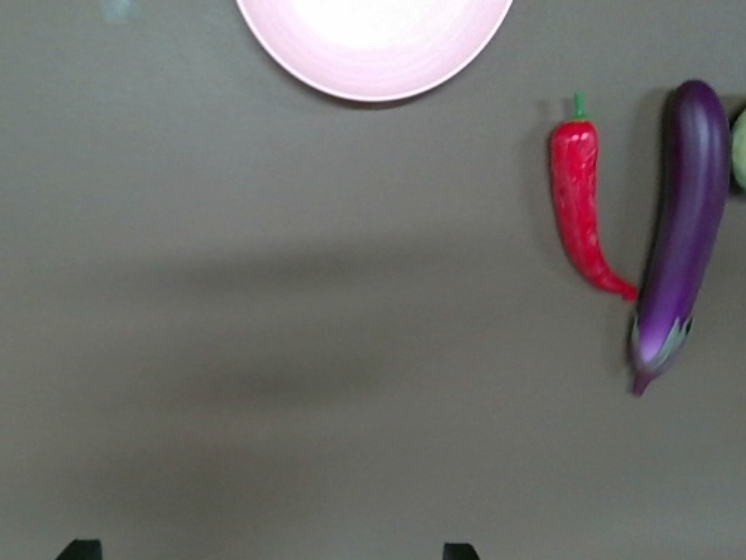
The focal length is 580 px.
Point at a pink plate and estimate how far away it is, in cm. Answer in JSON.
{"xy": [376, 30], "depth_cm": 39.8}
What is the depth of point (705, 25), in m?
0.413
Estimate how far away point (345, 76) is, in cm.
40.0
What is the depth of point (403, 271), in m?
0.460
